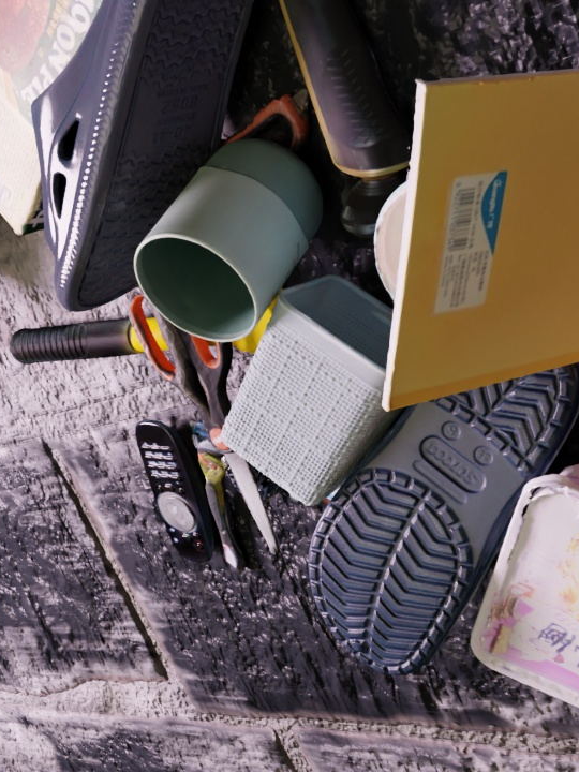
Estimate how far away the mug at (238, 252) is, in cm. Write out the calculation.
Edge pixels: (293, 152), (172, 324)
Physical size parallel to the image plane ≈ 13.0 cm
Size in the image = √((293 − 172)² + (324 − 152)²) = 210 px
Focal length ≈ 980 px
Depth = focal length × physical size ÷ size in the image = 980 × 13.0 ÷ 210 = 60.7 cm
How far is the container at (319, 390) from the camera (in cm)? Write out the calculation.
Edge pixels: (364, 291), (280, 487)
Physical size parallel to the image plane ≈ 13.4 cm
Size in the image = √((364 − 280)² + (487 − 291)²) = 213 px
Depth = focal length × physical size ÷ size in the image = 980 × 13.4 ÷ 213 = 61.7 cm
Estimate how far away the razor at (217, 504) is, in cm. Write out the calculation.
Edge pixels: (202, 422), (238, 569)
Physical size parallel to the image plane ≈ 12.3 cm
Size in the image = √((238 − 202)² + (569 − 422)²) = 151 px
Depth = focal length × physical size ÷ size in the image = 980 × 12.3 ÷ 151 = 79.8 cm
